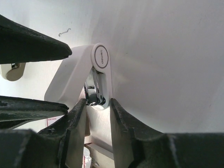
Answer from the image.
- gripper tip distance to the small white stapler at (99,70): 33 millimeters
- end effector advance needed to reach the loose bent staple at (64,32): 81 millimeters
